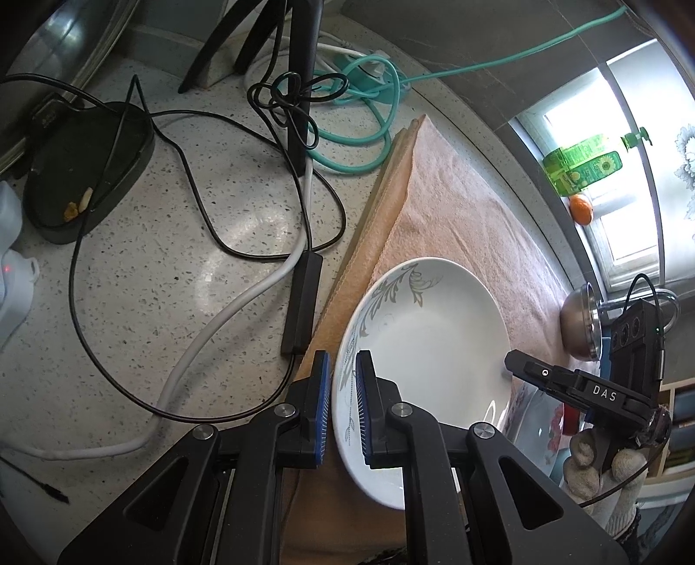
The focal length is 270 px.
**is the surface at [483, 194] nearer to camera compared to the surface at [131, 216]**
no

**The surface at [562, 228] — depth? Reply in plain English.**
The camera is 0.460 m from the surface at [562, 228].

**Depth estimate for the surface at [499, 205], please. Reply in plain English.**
Roughly 0.314 m.

